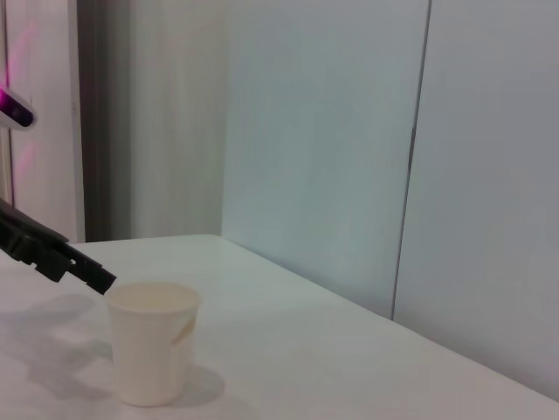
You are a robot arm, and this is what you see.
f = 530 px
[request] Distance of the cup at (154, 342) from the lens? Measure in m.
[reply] 0.397
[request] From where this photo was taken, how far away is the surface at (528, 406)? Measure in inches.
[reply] 17.5
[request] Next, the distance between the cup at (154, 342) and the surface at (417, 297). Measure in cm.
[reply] 29.5
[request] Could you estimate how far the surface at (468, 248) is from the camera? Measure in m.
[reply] 0.512
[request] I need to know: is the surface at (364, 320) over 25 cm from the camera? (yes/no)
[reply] yes
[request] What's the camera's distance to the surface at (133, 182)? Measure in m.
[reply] 1.461
